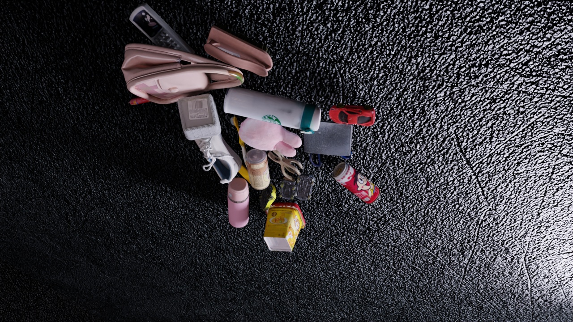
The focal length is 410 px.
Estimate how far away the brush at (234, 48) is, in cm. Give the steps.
Opposite edges: (207, 38), (270, 69)
True size parallel to the image plane ≈ 14.8 cm
Size in the image = √((270 − 207)² + (69 − 38)²) = 70 px
Distance = focal length × true size / size in the image = 410 × 14.8 / 70 = 86.7 cm
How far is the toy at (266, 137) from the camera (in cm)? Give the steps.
Opposite edges: (239, 128), (301, 145)
True size parallel to the image plane ≈ 16.3 cm
Size in the image = √((301 − 239)² + (145 − 128)²) = 64 px
Distance = focal length × true size / size in the image = 410 × 16.3 / 64 = 104.4 cm
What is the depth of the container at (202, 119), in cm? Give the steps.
Opposite edges: (195, 95), (203, 138)
True size parallel to the image plane ≈ 10.2 cm
Size in the image = √((203 − 195)² + (138 − 95)²) = 44 px
Distance = focal length × true size / size in the image = 410 × 10.2 / 44 = 95.0 cm
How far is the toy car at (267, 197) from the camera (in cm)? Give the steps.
Opposite edges: (275, 186), (260, 206)
True size parallel to the image plane ≈ 7.5 cm
Size in the image = √((275 − 260)² + (206 − 186)²) = 25 px
Distance = focal length × true size / size in the image = 410 × 7.5 / 25 = 123.0 cm
